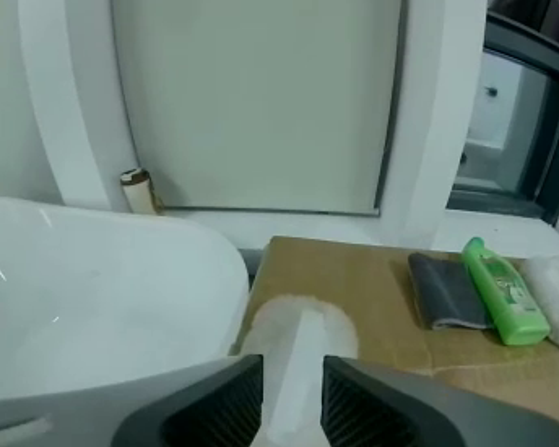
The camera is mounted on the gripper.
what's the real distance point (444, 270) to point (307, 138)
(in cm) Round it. Roughly 49 cm.
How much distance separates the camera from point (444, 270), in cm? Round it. Maybe 34 cm.
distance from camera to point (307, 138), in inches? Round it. The depth is 26 in.
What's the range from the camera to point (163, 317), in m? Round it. Estimated at 0.61 m.
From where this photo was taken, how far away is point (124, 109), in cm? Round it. Around 69 cm.
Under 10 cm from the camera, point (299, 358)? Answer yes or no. no
